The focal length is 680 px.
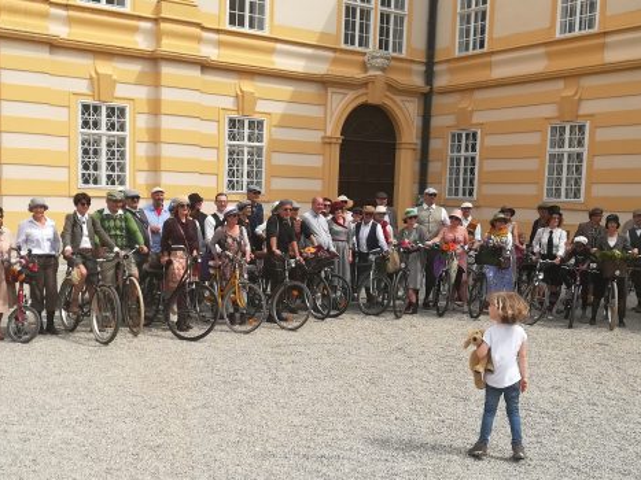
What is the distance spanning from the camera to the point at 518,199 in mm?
16716

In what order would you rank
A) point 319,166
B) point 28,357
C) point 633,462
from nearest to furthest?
point 633,462 → point 28,357 → point 319,166

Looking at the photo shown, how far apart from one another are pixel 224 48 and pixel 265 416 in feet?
39.3

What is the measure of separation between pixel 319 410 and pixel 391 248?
4.96 m

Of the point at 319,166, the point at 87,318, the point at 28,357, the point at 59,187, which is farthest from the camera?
the point at 319,166

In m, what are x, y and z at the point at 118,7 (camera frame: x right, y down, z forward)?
(-4.25, -4.90, 14.23)

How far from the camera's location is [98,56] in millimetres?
14027

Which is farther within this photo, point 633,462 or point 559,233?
point 559,233

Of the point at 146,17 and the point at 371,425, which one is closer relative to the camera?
the point at 371,425

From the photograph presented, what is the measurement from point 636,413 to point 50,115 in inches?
468

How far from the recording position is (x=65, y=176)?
13.9 metres

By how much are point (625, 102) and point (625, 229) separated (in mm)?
4037

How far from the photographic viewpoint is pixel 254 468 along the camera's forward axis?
438 cm

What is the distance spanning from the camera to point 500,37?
1699cm

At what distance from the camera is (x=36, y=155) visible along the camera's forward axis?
1352 centimetres

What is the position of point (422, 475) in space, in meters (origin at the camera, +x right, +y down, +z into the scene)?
(0.65, 1.51, 4.39)

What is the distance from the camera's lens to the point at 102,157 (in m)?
14.3

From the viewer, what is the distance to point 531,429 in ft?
17.5

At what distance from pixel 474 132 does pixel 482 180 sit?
4.31ft

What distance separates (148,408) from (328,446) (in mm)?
1600

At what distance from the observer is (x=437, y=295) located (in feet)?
34.1

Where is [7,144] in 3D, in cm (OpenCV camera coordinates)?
(-612, -187, 1317)

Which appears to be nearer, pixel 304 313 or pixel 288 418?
pixel 288 418
